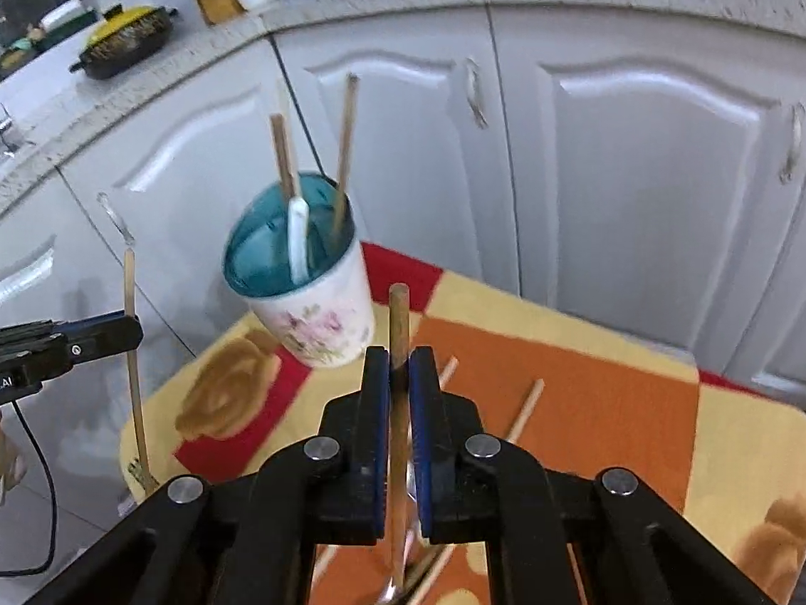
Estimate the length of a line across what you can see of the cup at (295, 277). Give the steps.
Physical span: about 10.5 cm
Endpoints: (236, 293), (363, 259)
Apparent span = sqrt((363 - 236)^2 + (293 - 259)^2) = 131 px
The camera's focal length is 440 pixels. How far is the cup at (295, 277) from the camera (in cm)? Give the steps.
Distance = focal length * physical span / apparent span = 440 * 10.5 / 131 = 35.3 cm
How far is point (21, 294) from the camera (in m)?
0.499
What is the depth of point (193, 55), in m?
0.621
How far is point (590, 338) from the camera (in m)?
0.345
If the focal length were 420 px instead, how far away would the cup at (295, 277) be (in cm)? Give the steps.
Distance = focal length * physical span / apparent span = 420 * 10.5 / 131 = 33.7 cm
